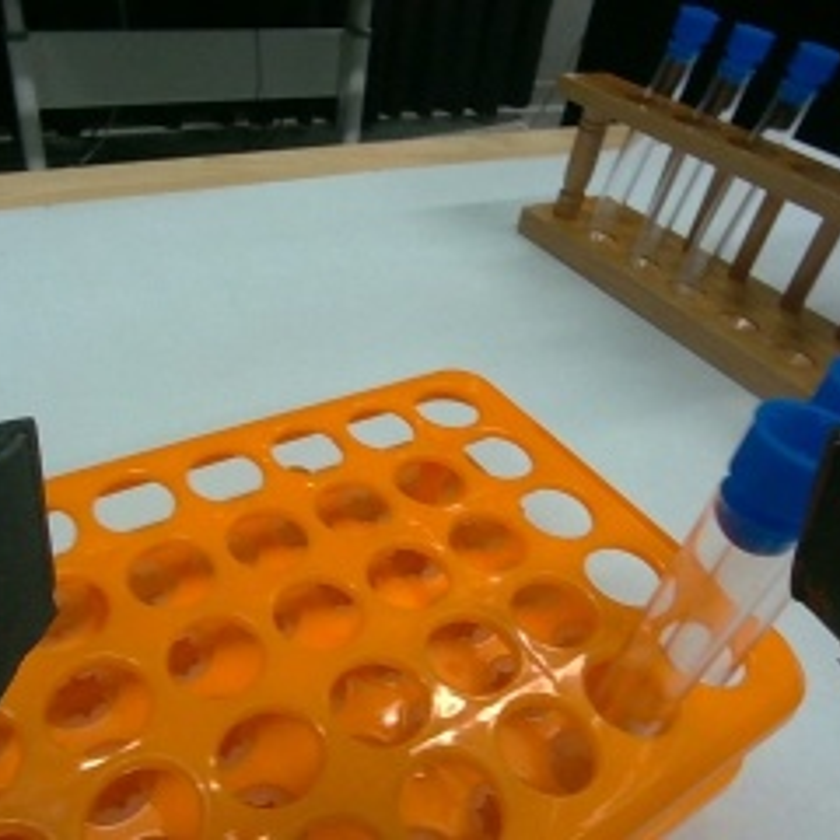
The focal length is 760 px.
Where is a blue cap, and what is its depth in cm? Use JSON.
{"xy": [775, 463], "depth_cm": 9.1}
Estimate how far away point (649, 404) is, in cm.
31.3
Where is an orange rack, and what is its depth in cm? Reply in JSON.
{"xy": [351, 568], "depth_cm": 16.4}
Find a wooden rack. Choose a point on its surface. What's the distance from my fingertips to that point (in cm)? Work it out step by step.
Where the fingertips would meet: pixel (414, 471), depth ~ 11.4 cm
Wooden rack: pixel (750, 323), depth ~ 34.9 cm
Ahead = object depth - fingertip depth = 34.9 - 11.4 = 23.5 cm
Right of the fingertips ~ 17.5 cm
Down from the fingertips ~ -5.3 cm
Distance = sqrt(ahead**2 + right**2 + down**2) = sqrt(23.5**2 + 17.5**2 + (-5.3)**2) = 29.8 cm
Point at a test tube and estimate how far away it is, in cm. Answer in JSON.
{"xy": [687, 33], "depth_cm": 33.2}
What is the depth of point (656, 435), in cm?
29.7
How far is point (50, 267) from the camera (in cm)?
34.7
